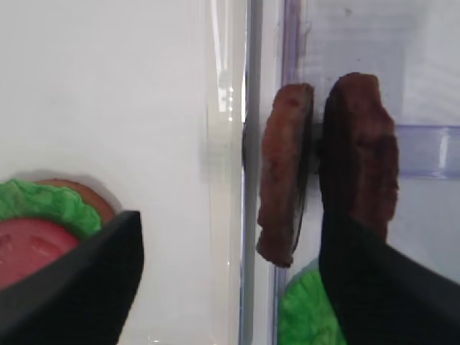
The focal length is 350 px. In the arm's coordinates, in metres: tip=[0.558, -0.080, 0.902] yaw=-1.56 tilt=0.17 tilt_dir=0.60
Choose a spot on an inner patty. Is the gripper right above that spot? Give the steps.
Inner patty: pixel (285, 173)
Where the gripper would land: (246, 159)
Error right in the picture: about 0.020 m
Error up in the picture: about 0.015 m (as if seen from straight overhead; perspective puts the point's pixel below the landing spot)
Picture right, in the arm's axes = (cos(yaw), sin(yaw)) = (cos(-1.56), sin(-1.56)) = (0.011, -1.000)
Picture up, in the arm's axes = (-sin(yaw), cos(yaw)) = (1.000, 0.011)
Move = error right * picture right + error up * picture up = 0.020 * (0.011, -1.000) + 0.015 * (1.000, 0.011) = (0.015, -0.020) m
Goal = tip + move = (0.558, -0.080) + (0.015, -0.020) = (0.573, -0.100) m
Distance to move = sqrt(0.015^2 + (-0.020)^2) = 0.025 m
Lined up (within 0.02 m)? 0.025 >= 0.02, so no
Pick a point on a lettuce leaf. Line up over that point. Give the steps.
Lettuce leaf: pixel (308, 309)
Where the gripper would land: (246, 159)
Error right in the picture: about 0.044 m
Error up in the picture: about -0.096 m
Picture right, in the arm's axes = (cos(yaw), sin(yaw)) = (cos(-1.56), sin(-1.56)) = (0.011, -1.000)
Picture up, in the arm's axes = (-sin(yaw), cos(yaw)) = (1.000, 0.011)
Move = error right * picture right + error up * picture up = 0.044 * (0.011, -1.000) + (-0.096) * (1.000, 0.011) = (-0.096, -0.045) m
Goal = tip + move = (0.558, -0.080) + (-0.096, -0.045) = (0.462, -0.125) m
Distance to move = sqrt((-0.096)^2 + (-0.045)^2) = 0.106 m
Lined up to begin with (within 0.02 m)? 0.106 >= 0.02, so no
